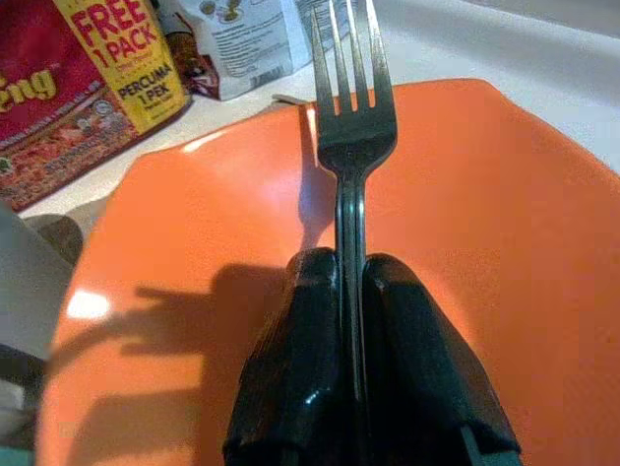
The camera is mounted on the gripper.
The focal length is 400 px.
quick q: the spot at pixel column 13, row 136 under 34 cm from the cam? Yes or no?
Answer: Yes.
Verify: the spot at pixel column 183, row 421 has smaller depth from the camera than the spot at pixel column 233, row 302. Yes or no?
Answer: Yes.
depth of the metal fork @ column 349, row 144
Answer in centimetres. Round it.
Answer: 12
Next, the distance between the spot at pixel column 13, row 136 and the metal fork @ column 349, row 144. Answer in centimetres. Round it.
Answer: 22
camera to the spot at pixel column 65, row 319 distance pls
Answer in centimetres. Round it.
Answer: 13
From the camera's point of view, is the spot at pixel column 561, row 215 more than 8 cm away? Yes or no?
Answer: Yes.
